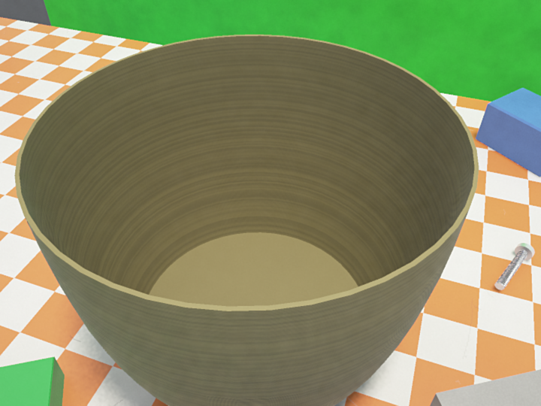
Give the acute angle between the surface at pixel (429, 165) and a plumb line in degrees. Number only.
2
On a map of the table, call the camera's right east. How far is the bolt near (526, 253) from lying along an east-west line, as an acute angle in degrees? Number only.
47
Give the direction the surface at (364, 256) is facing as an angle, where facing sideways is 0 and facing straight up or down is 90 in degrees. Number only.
19
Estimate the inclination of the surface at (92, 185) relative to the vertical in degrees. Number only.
5
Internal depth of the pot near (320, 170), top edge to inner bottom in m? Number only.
0.132
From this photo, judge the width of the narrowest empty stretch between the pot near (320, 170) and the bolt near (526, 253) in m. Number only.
0.077
